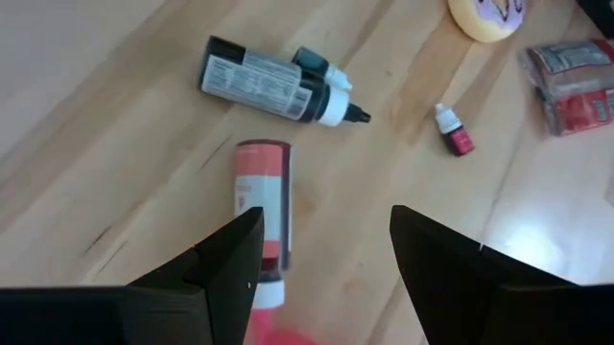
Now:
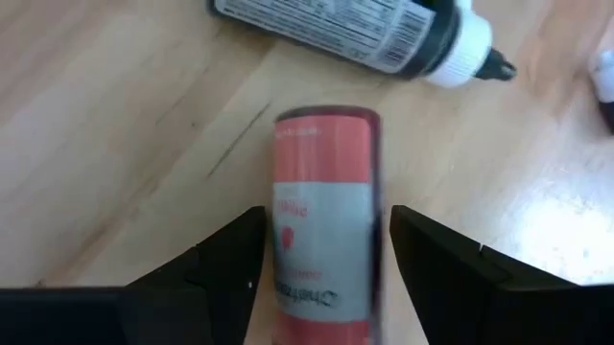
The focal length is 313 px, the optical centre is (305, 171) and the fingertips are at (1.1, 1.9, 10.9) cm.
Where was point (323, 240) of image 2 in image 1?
[256, 203]
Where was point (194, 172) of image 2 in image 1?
[188, 172]
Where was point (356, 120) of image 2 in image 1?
[276, 147]
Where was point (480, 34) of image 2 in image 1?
[341, 100]
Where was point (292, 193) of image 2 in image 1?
[244, 181]
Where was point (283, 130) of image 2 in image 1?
[241, 150]
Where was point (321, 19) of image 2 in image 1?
[255, 95]
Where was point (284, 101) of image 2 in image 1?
[237, 136]
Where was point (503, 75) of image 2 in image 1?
[363, 119]
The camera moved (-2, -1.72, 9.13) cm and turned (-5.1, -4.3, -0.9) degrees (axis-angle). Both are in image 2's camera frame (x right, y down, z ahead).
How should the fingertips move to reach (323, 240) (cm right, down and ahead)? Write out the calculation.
In image 1: (256, 203)
Lens distortion: small
Without the rotation = (256, 203) rotated by (5.1, 4.3, 0.9) degrees = (280, 174)
Parallax in y = 174 - 240 = -66 px
Pixels from centre = 174 - 171 = 3 px
Depth = (focal length · move down - pixels from centre · move ahead) / parallax = (313 · (-1.72) - 3 · 9.13) / (-66) = (-538.36 - 27.39) / (-66) = -565.75 / (-66) = 8.6 cm
Right of the camera = (x - centre x) · depth / focal length = (323 - 305) · 8.6 / 313 = 0.5 cm
Down from the camera = (y - centre y) · depth / focal length = (240 - 171) · 8.6 / 313 = 1.9 cm
Offset = (right, down, depth) - fingertips = (0.5, 1.9, 8.6) - (1.1, 1.9, 10.9) = (-0.6, 0.0, -2.3) cm
Would closing now pinch that exact spot? yes
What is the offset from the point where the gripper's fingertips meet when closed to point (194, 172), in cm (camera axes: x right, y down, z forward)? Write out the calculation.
In image 1: (188, 172)
Lens distortion: small
Without the rotation = (188, 172) rotated by (5.1, 4.3, 0.9) degrees = (214, 143)
Parallax in y = 143 - 172 = -29 px
Pixels from centre = 143 - 171 = -28 px
Depth = (focal length · move down - pixels from centre · move ahead) / parallax = (313 · (-1.72) - (-28) · 9.13) / (-29) = (-538.36 - (-255.64)) / (-29) = -282.72 / (-29) = 9.7 cm
Right of the camera = (x - centre x) · depth / focal length = (194 - 305) · 9.7 / 313 = -3.4 cm
Down from the camera = (y - centre y) · depth / focal length = (172 - 171) · 9.7 / 313 = 0.0 cm
Offset = (right, down, depth) - fingertips = (-3.4, 0.0, 9.7) - (1.1, 1.9, 10.9) = (-4.5, -1.9, -1.2) cm
Would closing now pinch that exact spot? no
